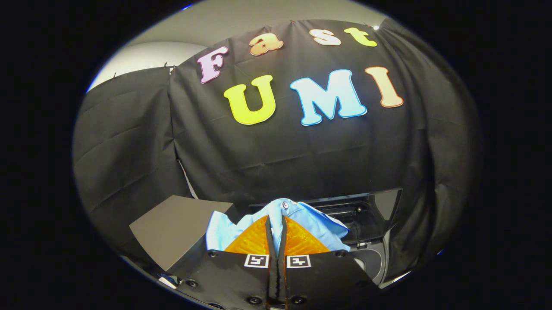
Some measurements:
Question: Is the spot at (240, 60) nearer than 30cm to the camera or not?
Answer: no

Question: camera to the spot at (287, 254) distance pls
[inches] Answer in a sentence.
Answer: From where the picture was taken, the spot at (287, 254) is about 2.9in away.

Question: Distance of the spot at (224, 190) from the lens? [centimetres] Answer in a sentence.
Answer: The depth of the spot at (224, 190) is 92.2cm.

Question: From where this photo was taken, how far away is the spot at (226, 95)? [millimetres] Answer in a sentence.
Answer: Seen from the camera, the spot at (226, 95) lies at a depth of 770mm.

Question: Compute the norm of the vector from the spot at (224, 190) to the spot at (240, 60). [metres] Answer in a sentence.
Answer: Between the spot at (224, 190) and the spot at (240, 60), the distance is 1.048m.

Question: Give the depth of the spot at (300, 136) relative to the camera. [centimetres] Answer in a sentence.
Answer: The spot at (300, 136) lies at roughly 75.0cm from the camera.

